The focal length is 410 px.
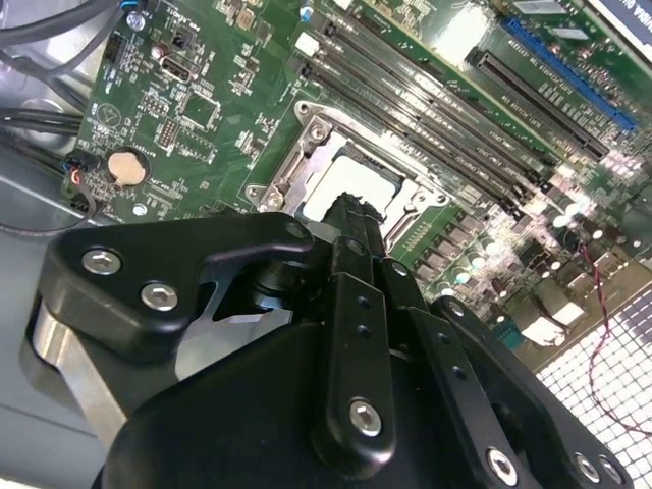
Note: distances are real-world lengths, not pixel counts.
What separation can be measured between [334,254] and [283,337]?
0.039 metres

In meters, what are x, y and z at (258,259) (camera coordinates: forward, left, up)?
(0.098, 0.016, -0.004)

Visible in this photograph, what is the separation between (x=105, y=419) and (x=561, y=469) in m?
0.082

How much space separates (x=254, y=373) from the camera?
0.227ft

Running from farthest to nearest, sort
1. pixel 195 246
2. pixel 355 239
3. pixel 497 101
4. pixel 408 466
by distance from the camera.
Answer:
1. pixel 497 101
2. pixel 355 239
3. pixel 195 246
4. pixel 408 466

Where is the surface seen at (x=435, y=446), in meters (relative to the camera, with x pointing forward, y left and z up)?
(0.071, -0.020, -0.036)

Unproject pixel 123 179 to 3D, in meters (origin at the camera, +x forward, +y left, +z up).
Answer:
(0.225, 0.112, 0.035)

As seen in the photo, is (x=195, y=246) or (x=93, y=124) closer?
(x=195, y=246)

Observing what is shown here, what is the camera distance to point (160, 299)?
0.070m

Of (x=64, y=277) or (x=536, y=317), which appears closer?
(x=64, y=277)

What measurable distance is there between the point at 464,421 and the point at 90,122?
0.228 metres

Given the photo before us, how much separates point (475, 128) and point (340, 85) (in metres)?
0.075

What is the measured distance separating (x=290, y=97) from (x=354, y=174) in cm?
5.2

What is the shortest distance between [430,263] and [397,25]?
13.7 centimetres

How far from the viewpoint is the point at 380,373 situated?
7.3cm

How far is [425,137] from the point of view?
215 millimetres

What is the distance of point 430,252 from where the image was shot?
25.1 centimetres

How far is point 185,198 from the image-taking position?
236 mm

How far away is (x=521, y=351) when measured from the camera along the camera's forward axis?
27.7cm

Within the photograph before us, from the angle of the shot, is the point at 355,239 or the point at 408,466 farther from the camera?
the point at 355,239

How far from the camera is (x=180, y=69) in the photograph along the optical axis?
18.7cm

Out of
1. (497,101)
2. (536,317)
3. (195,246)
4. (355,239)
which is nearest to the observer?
(195,246)

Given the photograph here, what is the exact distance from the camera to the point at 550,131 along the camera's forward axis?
213mm
